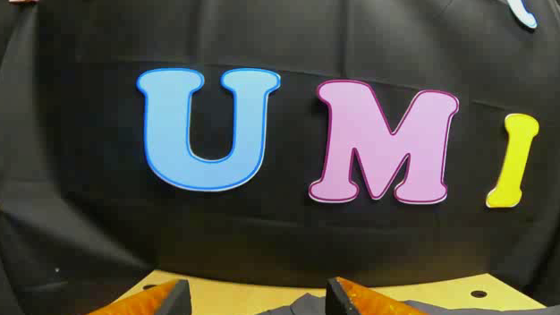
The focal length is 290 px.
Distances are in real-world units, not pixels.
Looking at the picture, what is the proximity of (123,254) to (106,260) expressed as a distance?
0.211 feet

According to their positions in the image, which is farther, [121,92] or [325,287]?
[325,287]

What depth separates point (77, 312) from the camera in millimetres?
585

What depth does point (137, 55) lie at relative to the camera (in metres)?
0.60

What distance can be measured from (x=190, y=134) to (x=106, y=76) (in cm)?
29.0

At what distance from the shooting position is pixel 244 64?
0.61m

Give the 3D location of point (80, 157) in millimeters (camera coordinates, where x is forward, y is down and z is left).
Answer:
(642, 0, 538)

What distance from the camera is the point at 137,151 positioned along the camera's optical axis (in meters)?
0.64

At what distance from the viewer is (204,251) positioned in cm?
71.6

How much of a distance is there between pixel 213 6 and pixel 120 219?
68.2cm

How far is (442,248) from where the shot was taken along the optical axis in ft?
2.26

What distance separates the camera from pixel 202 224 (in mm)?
687

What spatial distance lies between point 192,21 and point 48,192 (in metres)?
0.66

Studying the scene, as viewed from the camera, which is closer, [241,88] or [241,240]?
[241,88]

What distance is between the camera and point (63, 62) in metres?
0.59

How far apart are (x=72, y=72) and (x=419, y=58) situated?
0.90 m

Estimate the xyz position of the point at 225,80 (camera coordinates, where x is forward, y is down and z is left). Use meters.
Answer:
(0.610, -0.197, 0.119)

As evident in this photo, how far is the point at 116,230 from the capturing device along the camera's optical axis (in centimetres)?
69.9

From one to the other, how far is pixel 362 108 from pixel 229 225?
0.45m

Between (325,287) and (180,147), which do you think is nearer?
(180,147)

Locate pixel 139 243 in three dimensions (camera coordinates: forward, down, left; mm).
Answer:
(714, 283, 399)
